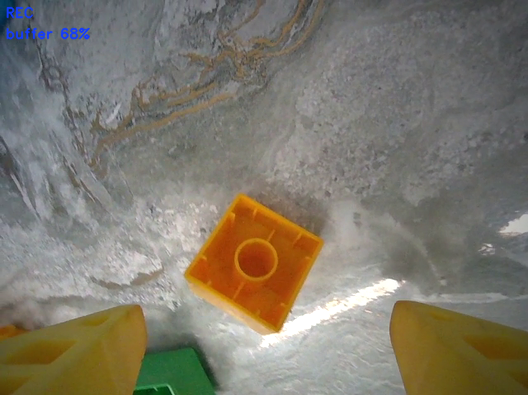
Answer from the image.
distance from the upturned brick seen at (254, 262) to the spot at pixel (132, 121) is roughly 7cm
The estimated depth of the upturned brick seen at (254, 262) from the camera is 11cm.
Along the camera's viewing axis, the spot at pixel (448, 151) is 9cm out.
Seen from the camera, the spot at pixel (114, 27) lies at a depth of 11cm.
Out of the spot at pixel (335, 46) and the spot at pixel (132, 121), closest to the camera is the spot at pixel (335, 46).
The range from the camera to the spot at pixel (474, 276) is 10cm.
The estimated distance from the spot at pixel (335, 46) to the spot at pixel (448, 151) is 4cm.
